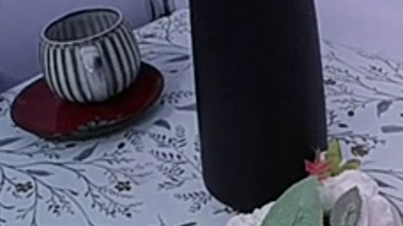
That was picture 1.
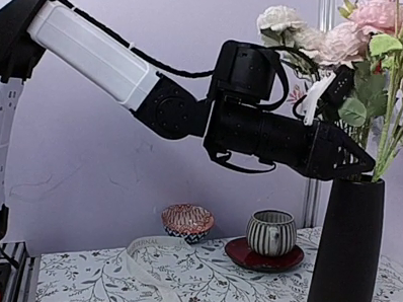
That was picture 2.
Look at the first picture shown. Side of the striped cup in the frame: left.
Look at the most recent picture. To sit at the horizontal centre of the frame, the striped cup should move left.
